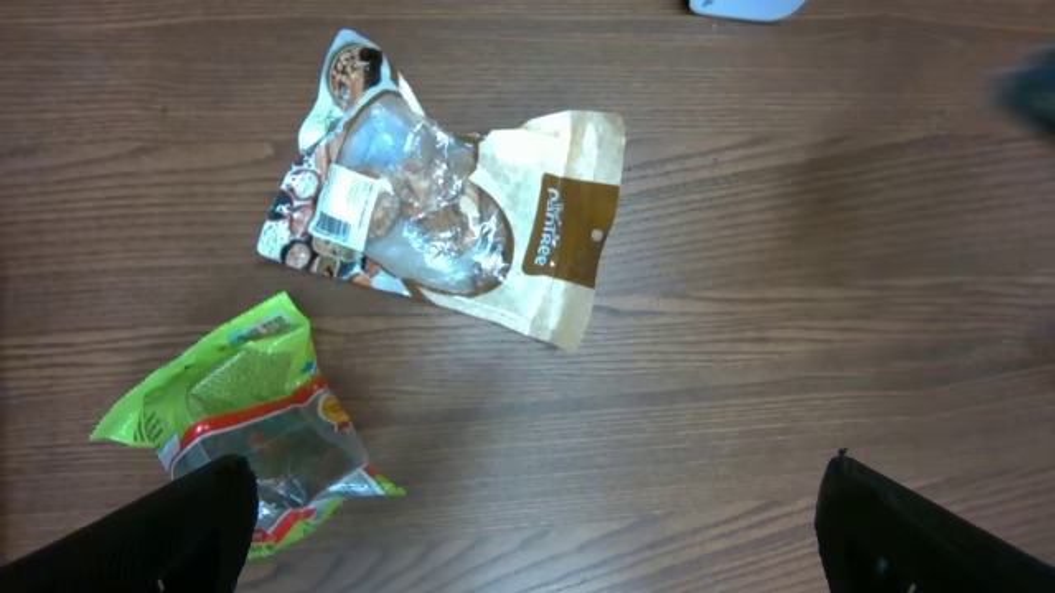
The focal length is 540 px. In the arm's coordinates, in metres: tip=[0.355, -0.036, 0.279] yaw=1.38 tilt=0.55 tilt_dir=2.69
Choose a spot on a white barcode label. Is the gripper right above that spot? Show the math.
White barcode label: pixel (342, 211)
Going straight down, the gripper lands at: (464, 373)
Gap right in the image ≈ -0.081 m
Gap up in the image ≈ 0.104 m
Image right, in the arm's axes = (cos(yaw), sin(yaw)) = (cos(1.38), sin(1.38)) = (0.190, 0.982)
Image up, in the arm's axes = (-sin(yaw), cos(yaw)) = (-0.982, 0.190)
Move = gap right × image right + gap up × image up = -0.081 × (0.190, 0.982) + 0.104 × (-0.982, 0.190) = (-0.118, -0.060) m
Target = tip + move = (0.355, -0.036) + (-0.118, -0.060) = (0.237, -0.096) m
Length of the move = √((-0.118)² + (-0.060)²) = 0.132 m
Lined up (within 0.02 m)? 0.132 ≥ 0.02, so no
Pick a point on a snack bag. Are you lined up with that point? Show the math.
Snack bag: pixel (239, 401)
Going straight down, the gripper lands at: (464, 373)
Gap right in the image ≈ -0.131 m
Gap up in the image ≈ -0.012 m
Image right, in the arm's axes = (cos(yaw), sin(yaw)) = (cos(1.38), sin(1.38)) = (0.190, 0.982)
Image up, in the arm's axes = (-sin(yaw), cos(yaw)) = (-0.982, 0.190)
Move = gap right × image right + gap up × image up = -0.131 × (0.190, 0.982) + (-0.012) × (-0.982, 0.190) = (-0.013, -0.131) m
Target = tip + move = (0.355, -0.036) + (-0.013, -0.131) = (0.342, -0.167) m
Length of the move = √((-0.013)² + (-0.131)²) = 0.132 m
Lined up (within 0.02 m)? 0.132 ≥ 0.02, so no
